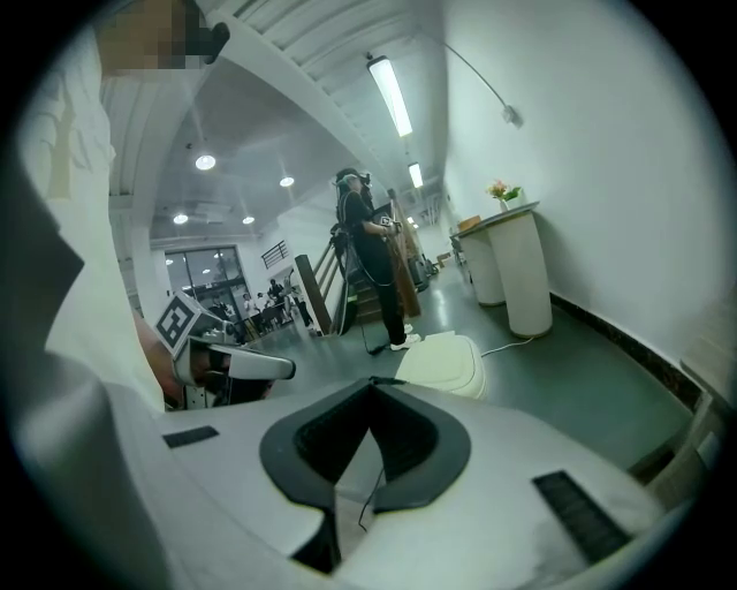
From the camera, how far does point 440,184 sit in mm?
4590

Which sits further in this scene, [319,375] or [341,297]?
[341,297]

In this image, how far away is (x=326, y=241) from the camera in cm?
373.3

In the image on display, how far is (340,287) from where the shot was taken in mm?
3489

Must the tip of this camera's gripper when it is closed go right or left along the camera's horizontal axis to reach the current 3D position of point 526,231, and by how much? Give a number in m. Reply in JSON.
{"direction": "right", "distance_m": 0.898}

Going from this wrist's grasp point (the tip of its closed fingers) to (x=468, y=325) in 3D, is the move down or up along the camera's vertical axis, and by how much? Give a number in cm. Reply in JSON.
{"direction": "down", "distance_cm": 26.7}

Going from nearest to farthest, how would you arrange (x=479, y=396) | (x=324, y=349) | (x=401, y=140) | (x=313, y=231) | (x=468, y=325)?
1. (x=479, y=396)
2. (x=468, y=325)
3. (x=324, y=349)
4. (x=401, y=140)
5. (x=313, y=231)

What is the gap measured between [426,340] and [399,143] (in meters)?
3.495

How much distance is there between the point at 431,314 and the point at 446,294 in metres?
0.754

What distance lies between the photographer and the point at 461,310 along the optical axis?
5.779ft

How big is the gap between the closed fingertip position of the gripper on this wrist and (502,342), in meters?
1.265

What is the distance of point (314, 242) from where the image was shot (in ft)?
10.862

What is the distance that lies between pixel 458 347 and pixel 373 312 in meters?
2.137

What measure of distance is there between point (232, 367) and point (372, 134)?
3.265m

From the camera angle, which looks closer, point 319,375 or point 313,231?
point 319,375

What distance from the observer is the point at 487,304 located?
155.0 centimetres

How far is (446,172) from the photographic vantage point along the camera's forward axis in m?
3.309

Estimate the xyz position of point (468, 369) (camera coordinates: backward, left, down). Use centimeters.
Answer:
(-34.4, -22.7, 18.3)

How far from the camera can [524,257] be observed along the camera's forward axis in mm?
791

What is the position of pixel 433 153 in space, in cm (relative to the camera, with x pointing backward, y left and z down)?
(-305.3, -139.8, -292.5)

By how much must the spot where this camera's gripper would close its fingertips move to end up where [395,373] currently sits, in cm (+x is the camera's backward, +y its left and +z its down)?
(-104.8, -19.8, 55.1)

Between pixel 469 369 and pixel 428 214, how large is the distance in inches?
236.13

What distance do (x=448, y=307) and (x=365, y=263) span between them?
133.4cm

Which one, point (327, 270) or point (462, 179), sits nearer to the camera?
point (462, 179)

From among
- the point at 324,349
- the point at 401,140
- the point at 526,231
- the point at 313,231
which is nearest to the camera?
the point at 526,231

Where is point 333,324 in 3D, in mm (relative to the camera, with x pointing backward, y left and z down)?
(-2840, 594, 590)

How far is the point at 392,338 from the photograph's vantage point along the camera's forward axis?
4.844ft
